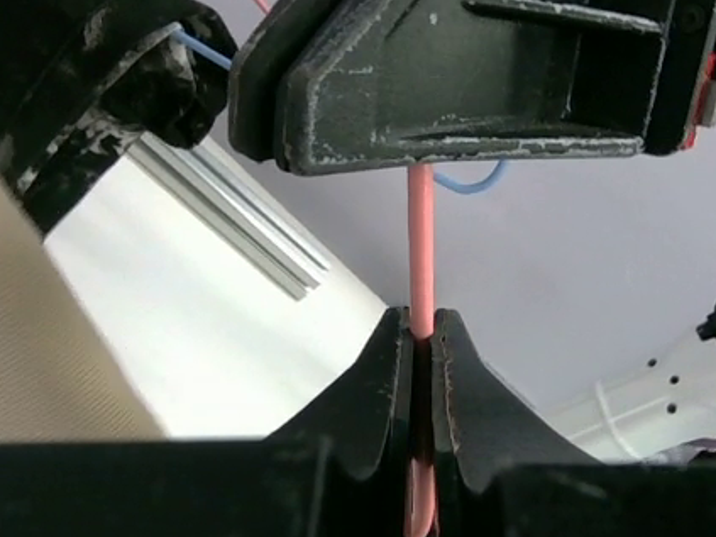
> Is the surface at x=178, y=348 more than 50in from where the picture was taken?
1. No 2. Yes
1
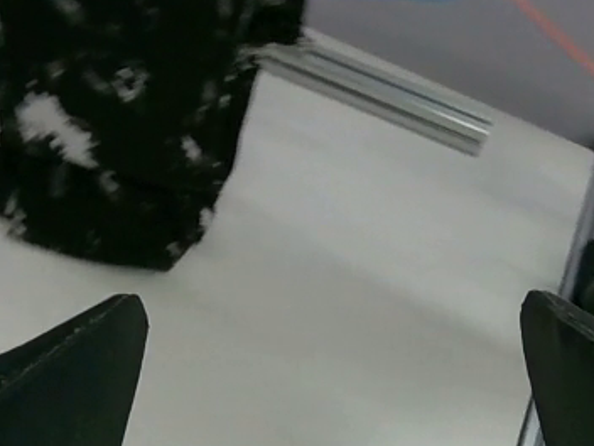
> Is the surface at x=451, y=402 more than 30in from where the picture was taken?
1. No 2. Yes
1
